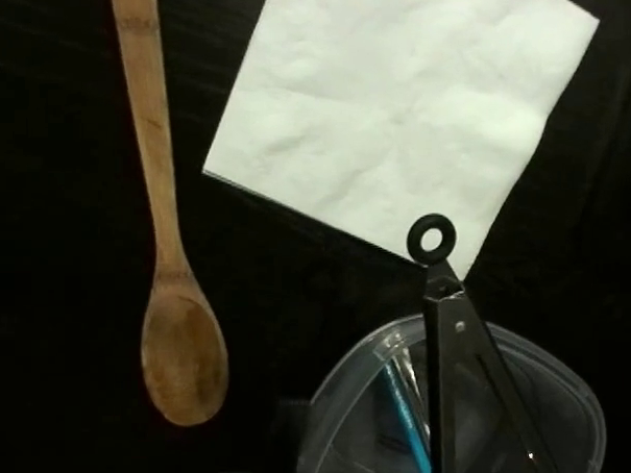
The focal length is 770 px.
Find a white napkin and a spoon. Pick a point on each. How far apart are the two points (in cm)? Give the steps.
White napkin: at (409, 68), depth ≈ 41.0 cm
Spoon: at (186, 372), depth ≈ 42.9 cm
Difference across the image ≈ 20.6 cm
Depth difference = 42.9 - 41.0 = 1.9 cm
Distance = √(difference across the image² + depth difference²) = √(20.6² + 1.9²) = 20.7 cm
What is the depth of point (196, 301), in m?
0.42
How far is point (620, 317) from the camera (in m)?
0.49
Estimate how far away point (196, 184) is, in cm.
40.6
